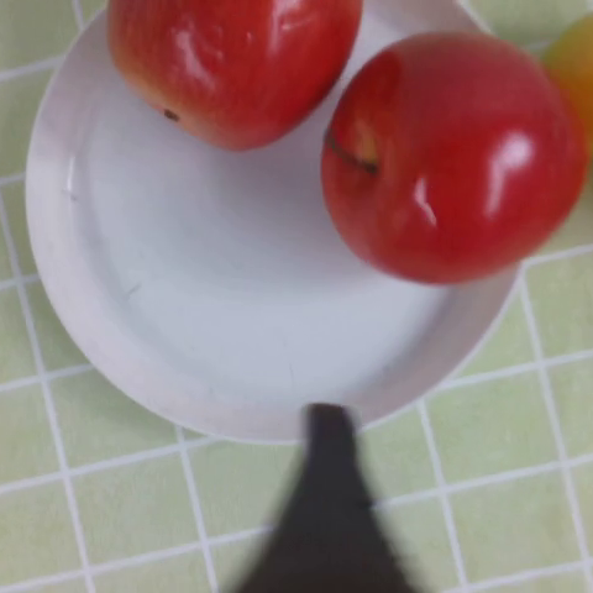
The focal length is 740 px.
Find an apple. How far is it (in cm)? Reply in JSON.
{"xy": [236, 71], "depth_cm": 21.9}
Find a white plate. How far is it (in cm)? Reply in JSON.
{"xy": [201, 277], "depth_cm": 29.5}
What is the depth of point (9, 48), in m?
0.299
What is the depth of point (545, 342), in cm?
29.0
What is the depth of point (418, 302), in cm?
29.0
